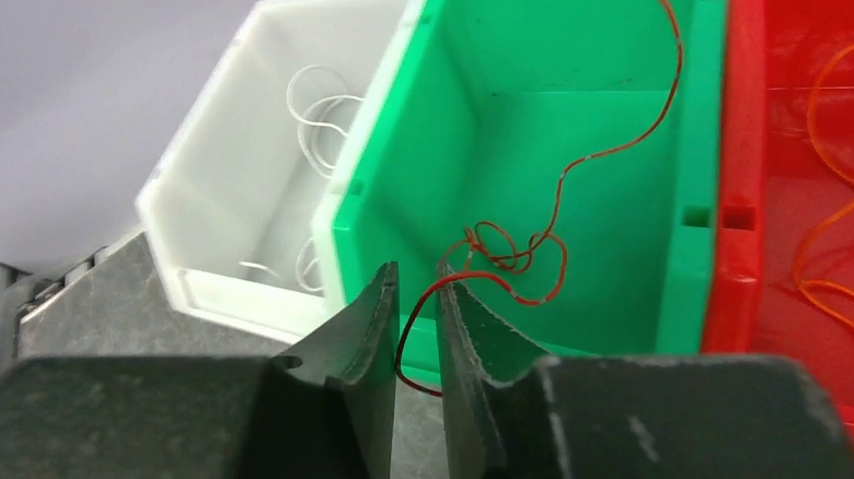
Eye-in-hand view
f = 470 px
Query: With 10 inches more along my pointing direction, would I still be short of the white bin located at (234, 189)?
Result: No
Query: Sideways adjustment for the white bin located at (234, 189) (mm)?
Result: 106 millimetres to the left
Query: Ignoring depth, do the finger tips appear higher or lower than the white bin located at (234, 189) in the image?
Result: Lower
